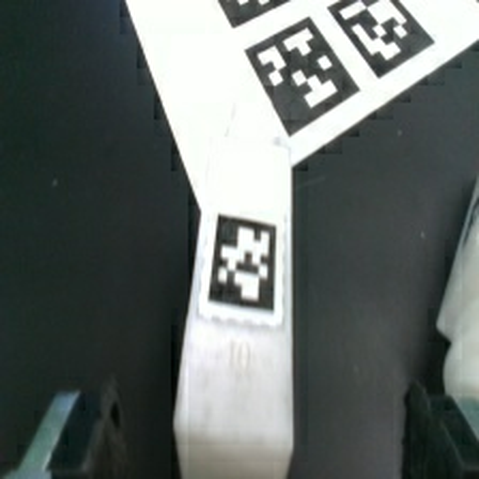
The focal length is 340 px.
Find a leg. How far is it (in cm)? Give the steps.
Position in the image: (240, 300)
Endpoints: (191, 310), (291, 310)
Apparent span = 291 - 191 = 100 px
Physical span ≈ 2.9 cm
Distance from the camera = focal length × physical span / apparent span = 340 × 2.9 / 100 = 9.9 cm
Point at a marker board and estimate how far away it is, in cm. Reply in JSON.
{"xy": [214, 54], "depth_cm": 19.4}
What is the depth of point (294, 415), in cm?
11.8
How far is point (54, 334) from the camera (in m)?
0.126
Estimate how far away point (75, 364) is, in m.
0.122
